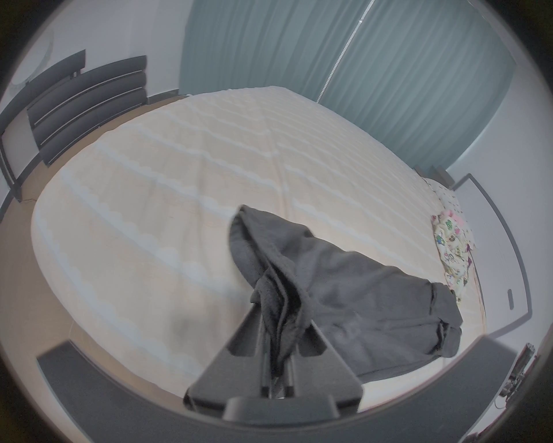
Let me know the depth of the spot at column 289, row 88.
1.136 meters
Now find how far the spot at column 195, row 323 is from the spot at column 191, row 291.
0.027 meters
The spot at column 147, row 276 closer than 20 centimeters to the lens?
yes
